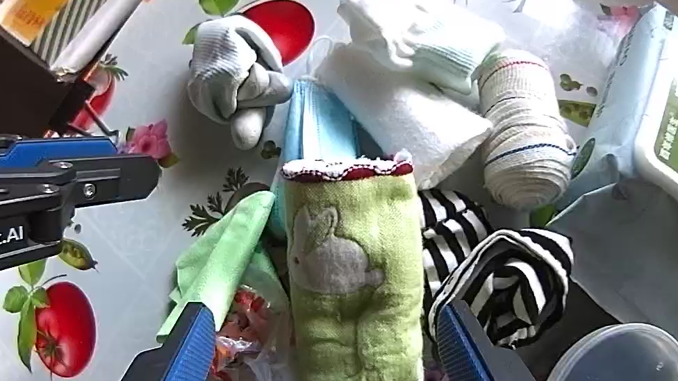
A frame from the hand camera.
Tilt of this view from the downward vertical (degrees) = 22
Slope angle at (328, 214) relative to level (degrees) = 28
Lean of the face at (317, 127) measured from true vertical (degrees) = 58
